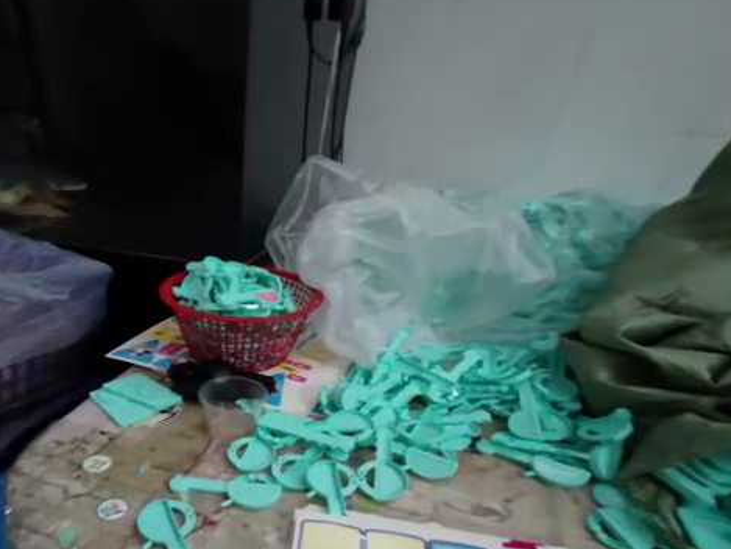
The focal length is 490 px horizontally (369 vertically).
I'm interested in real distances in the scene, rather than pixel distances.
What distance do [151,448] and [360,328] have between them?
0.289 metres

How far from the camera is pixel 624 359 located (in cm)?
53.5

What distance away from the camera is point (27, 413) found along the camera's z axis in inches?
27.89

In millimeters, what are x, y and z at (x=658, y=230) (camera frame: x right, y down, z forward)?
(390, -67, 822)

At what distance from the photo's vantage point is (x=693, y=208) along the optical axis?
826mm

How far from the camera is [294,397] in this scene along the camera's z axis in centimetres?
52.7

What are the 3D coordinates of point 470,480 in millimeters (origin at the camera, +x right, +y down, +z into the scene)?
(100, 256, 451)

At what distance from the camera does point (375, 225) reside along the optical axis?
0.579 metres

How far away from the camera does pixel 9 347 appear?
0.504m

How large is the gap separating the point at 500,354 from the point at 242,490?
388mm

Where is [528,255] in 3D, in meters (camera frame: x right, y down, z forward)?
(0.196, -0.023, 0.700)

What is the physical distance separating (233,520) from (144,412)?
0.615 feet

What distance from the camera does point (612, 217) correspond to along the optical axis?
96.0cm

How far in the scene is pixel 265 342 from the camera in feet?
1.751

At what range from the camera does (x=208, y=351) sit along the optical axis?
531 millimetres

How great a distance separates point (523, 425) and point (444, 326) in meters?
0.239
